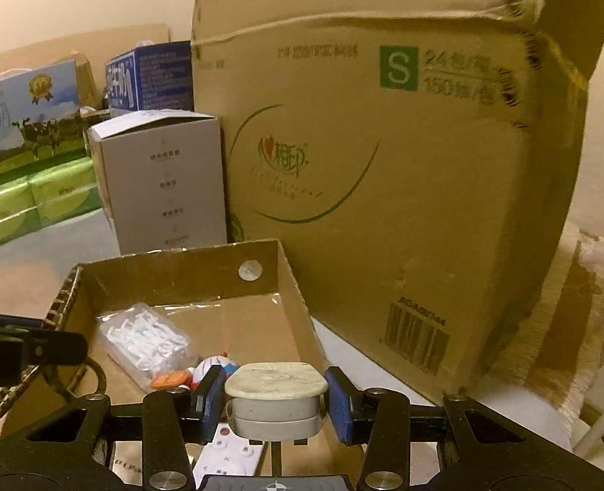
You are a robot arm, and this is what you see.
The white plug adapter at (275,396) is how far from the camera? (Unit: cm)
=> Approx. 11.0 centimetres.
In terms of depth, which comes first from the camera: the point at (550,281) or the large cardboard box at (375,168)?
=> The large cardboard box at (375,168).
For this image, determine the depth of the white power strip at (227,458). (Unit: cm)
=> Approx. 20.5 centimetres.
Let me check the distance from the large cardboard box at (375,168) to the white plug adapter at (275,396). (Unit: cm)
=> Approx. 17.8 centimetres.
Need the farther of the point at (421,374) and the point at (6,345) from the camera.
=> The point at (421,374).
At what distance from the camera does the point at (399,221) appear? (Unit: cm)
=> Approx. 24.2 centimetres.
